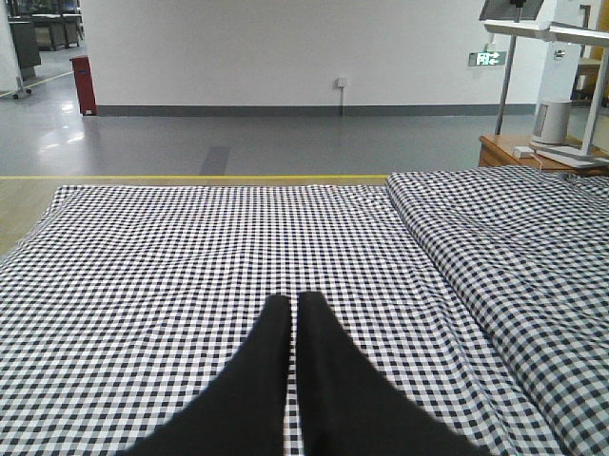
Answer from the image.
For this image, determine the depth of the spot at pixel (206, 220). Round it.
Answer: 128 centimetres.
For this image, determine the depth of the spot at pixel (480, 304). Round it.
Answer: 85 centimetres.
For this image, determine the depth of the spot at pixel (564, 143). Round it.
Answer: 190 centimetres.
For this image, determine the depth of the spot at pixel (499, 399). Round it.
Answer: 70 centimetres.
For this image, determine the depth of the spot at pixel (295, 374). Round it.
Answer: 10 centimetres.
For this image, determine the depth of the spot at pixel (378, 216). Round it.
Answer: 131 centimetres.
